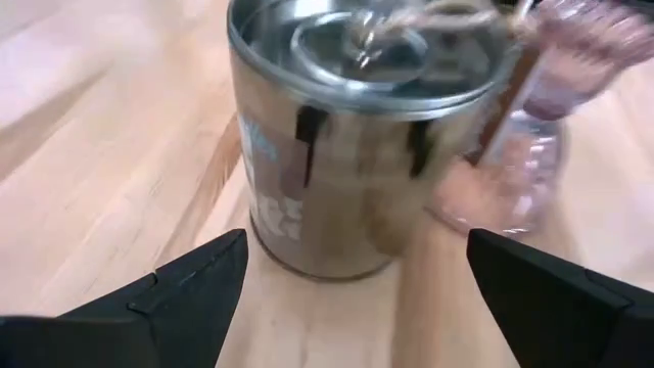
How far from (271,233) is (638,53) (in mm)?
135

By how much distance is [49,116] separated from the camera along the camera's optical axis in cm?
17.7

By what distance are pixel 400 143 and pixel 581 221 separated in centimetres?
14.7

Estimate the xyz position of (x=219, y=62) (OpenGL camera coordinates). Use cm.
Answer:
(-7.8, 8.3, -22.4)

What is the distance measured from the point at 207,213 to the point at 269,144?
0.075m

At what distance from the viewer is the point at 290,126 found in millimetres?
81

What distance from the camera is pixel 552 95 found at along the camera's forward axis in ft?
0.401

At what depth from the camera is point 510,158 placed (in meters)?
0.146

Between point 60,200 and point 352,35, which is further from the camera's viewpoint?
point 60,200

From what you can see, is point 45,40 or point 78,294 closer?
point 78,294

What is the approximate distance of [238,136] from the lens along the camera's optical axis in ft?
0.600

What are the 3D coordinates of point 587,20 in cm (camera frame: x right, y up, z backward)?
(8.2, 5.3, -10.6)

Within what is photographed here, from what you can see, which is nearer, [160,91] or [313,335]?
[313,335]

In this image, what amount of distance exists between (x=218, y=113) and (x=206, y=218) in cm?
7.2

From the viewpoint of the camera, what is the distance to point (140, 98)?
0.194 m

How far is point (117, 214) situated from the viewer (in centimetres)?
14.5

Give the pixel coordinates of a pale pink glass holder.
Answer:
(542, 153)

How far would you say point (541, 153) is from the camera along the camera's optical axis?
142 millimetres
